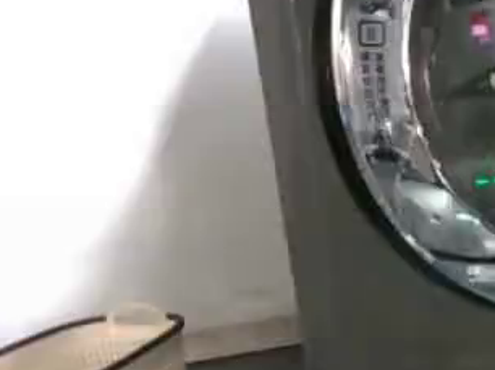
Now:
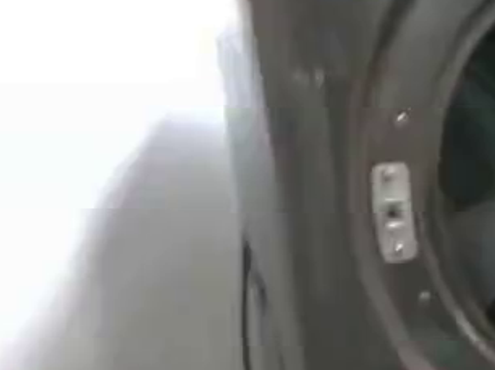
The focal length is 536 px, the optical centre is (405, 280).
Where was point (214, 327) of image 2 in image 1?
[265, 206]
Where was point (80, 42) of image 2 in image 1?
out of view
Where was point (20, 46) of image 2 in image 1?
out of view
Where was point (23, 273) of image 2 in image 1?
[106, 149]
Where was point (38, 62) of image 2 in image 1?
out of view
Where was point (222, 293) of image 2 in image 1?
[272, 176]
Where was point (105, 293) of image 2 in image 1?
[173, 170]
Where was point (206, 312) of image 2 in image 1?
[258, 192]
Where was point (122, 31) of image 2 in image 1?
out of view
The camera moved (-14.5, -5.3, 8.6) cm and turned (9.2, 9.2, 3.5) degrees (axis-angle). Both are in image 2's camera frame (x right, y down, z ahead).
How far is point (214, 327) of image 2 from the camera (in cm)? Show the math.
Match in image 1: (265, 206)
Lens distortion: small
With the camera's turn undone = (265, 206) rotated by (-9.2, -9.2, -3.5) degrees = (168, 303)
Parallax in x = 168 − 214 = -46 px
Pixels from centre = 168 − 405 = -237 px
Depth = (focal length × move right − pixels from centre × move ahead) / parallax = (536 × (-14.5) − (-237) × 8.6) / (-46) = (-7772 − (-2038.2)) / (-46) = -5733.8 / (-46) = 124.6 cm
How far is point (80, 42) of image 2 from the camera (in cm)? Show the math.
Match in image 1: out of view, so can't triangulate
Depth ≈ 113.7 cm
